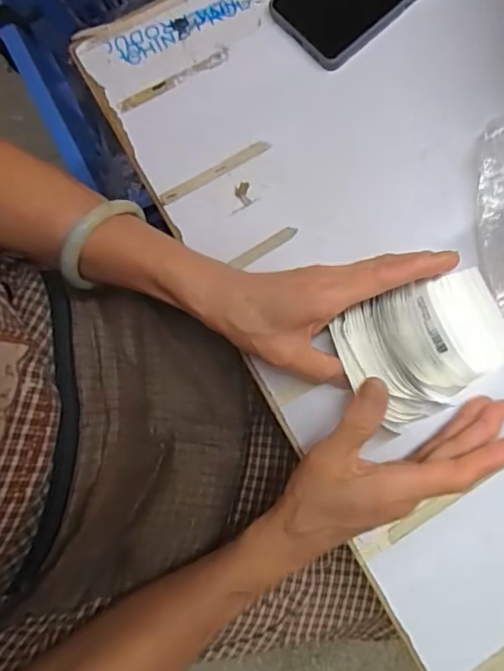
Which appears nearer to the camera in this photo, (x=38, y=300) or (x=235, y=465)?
(x=38, y=300)

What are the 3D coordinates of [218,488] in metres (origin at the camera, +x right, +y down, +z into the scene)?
(-0.020, 0.119, 0.446)

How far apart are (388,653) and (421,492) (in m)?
0.87

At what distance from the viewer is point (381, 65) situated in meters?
0.41

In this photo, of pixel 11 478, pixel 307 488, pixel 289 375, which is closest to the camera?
pixel 307 488

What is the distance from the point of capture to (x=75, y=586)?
410mm

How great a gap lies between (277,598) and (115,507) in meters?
0.14

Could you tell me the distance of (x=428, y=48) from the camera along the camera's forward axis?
0.39 meters

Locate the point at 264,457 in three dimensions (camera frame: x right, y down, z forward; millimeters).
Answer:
(16, 99, 451)

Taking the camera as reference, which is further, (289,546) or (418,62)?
(418,62)

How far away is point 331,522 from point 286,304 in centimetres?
12.9

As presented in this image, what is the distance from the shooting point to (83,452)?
387 mm

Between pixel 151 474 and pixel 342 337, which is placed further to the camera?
pixel 151 474

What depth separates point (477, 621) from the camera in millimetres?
344

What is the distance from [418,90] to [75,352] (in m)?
0.33

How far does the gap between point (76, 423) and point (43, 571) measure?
95 millimetres

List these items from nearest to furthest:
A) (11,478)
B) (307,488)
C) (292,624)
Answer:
(307,488), (11,478), (292,624)

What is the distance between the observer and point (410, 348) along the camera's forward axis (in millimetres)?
345

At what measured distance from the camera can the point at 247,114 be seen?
469mm

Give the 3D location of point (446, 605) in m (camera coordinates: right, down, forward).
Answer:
(0.134, 0.180, 0.350)

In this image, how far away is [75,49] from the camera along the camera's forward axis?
44.3 centimetres

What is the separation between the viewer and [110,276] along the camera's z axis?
0.38 meters

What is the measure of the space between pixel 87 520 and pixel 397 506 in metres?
0.21
